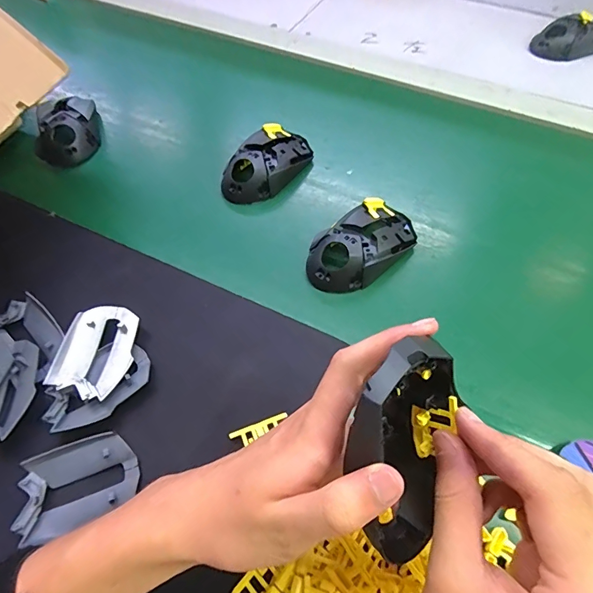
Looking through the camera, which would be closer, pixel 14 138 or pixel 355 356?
pixel 355 356

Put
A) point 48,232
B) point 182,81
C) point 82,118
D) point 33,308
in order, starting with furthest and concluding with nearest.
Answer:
point 182,81
point 82,118
point 48,232
point 33,308

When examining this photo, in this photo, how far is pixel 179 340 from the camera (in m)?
0.355

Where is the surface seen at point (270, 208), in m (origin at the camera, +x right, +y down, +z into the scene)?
(-0.029, -0.097, 0.457)

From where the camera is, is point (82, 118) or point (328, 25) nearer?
point (82, 118)

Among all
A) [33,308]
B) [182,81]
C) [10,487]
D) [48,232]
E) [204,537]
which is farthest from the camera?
[182,81]

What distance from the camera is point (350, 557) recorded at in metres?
0.247

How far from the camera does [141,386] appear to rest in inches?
12.82

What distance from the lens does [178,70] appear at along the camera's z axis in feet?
2.063

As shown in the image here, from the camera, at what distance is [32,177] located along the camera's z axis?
49.5 cm

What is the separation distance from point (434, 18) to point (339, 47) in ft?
0.589

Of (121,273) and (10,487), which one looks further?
(121,273)

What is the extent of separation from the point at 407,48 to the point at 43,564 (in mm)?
722

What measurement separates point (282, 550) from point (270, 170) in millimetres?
362

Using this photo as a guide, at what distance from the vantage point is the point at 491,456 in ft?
0.580

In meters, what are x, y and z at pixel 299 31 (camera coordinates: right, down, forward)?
(0.005, -0.415, 0.654)

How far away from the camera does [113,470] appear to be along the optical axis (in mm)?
303

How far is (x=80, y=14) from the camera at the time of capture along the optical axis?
688 mm

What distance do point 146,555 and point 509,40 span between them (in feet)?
2.559

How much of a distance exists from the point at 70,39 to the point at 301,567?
30.80 inches

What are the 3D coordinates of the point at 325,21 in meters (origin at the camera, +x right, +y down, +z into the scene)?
(0.047, -0.440, 0.669)

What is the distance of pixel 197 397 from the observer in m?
0.332
